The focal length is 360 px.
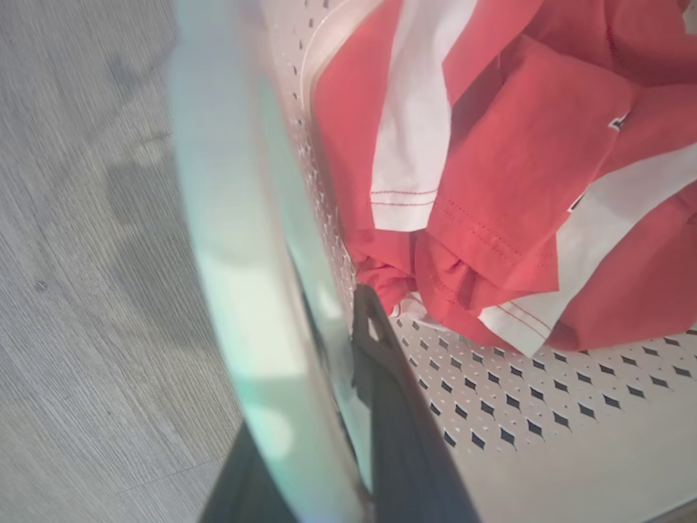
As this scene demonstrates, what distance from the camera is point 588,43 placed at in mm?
145

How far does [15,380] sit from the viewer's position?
0.310m

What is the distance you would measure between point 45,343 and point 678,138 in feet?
1.458

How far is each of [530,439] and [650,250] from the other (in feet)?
0.359

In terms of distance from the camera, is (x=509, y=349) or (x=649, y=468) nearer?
(x=649, y=468)

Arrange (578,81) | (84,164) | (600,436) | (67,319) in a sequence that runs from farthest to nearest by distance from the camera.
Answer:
(67,319)
(84,164)
(600,436)
(578,81)

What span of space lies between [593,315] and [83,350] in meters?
0.387

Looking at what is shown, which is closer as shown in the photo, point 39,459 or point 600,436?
point 600,436

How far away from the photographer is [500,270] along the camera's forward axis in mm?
156

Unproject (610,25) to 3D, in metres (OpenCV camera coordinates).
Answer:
(0.110, -0.099, 0.142)

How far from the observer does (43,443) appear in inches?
13.28

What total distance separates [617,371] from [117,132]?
35.7cm

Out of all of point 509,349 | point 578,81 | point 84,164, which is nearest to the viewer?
point 578,81

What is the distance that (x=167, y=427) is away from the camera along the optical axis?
0.353 metres

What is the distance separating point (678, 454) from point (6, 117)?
43.8 cm

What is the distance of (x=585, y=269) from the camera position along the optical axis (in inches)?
6.63

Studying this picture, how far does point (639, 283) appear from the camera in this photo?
0.178 m

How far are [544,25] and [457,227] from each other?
91 mm

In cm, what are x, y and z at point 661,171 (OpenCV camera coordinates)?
(12.8, -3.7, 14.1)

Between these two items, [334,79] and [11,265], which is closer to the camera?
[334,79]

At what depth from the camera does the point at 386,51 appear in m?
0.141

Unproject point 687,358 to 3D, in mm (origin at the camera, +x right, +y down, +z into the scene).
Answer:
(169, 49, 172)

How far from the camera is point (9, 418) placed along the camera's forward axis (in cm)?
32.2
